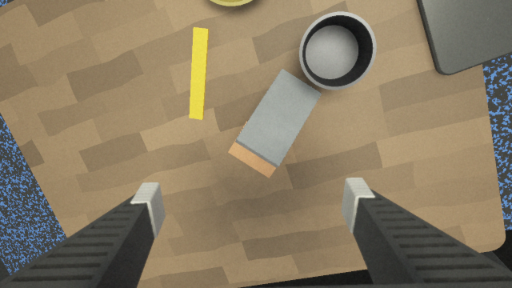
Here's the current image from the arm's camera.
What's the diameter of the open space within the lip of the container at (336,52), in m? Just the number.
0.052
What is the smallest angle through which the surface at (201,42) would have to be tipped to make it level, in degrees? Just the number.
0
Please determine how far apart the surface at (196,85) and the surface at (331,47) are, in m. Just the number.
0.139
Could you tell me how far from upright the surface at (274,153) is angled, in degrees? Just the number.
56
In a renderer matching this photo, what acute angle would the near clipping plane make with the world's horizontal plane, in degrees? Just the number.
19
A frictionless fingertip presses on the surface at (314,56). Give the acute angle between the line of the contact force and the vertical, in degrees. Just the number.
0
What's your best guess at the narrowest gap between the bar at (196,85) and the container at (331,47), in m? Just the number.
0.094
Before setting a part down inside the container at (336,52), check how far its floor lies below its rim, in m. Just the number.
0.054
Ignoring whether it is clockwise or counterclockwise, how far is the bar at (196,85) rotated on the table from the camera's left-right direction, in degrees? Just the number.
83
